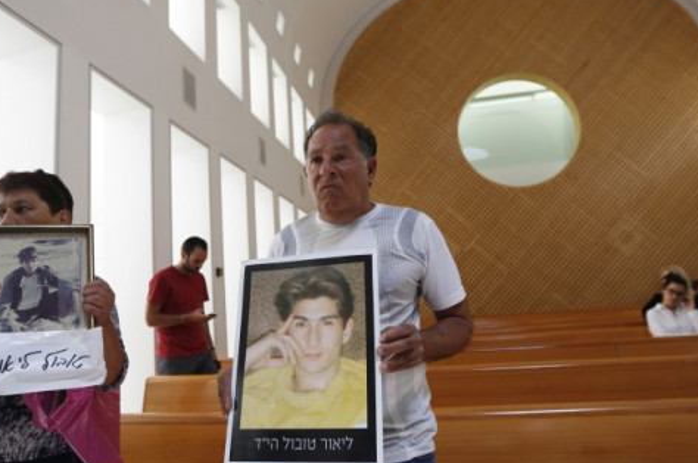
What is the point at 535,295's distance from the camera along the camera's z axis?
31.9 feet

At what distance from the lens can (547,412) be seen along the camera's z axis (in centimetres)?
175

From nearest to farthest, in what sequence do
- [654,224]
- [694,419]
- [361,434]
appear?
[361,434] → [694,419] → [654,224]

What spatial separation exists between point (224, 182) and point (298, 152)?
9.08 ft

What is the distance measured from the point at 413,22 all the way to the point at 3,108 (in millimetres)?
8263

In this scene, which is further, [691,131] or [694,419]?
[691,131]

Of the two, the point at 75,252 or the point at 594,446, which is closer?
the point at 75,252

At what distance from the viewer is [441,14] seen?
10.7 metres

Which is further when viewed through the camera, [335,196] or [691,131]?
[691,131]

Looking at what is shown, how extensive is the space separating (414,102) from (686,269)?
4.99 metres

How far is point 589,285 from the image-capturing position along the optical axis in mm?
9641

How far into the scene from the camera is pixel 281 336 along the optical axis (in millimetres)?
1098

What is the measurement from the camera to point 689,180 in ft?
32.1

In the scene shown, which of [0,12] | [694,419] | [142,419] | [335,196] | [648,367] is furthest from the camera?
[0,12]

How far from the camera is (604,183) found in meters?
9.90

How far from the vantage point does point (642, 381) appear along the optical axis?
8.29 ft

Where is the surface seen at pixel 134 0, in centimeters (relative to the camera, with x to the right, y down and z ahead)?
(-160, -172, 460)

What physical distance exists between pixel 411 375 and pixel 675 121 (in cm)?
1038

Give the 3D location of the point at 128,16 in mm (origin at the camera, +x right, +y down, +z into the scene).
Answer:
(-1618, -1569, 4510)

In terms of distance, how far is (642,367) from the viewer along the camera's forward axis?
2.54 metres

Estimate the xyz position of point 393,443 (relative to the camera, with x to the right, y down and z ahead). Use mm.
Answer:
(78, 369, 1065)

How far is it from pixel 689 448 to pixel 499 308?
8.19m

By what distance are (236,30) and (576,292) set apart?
6.36 m
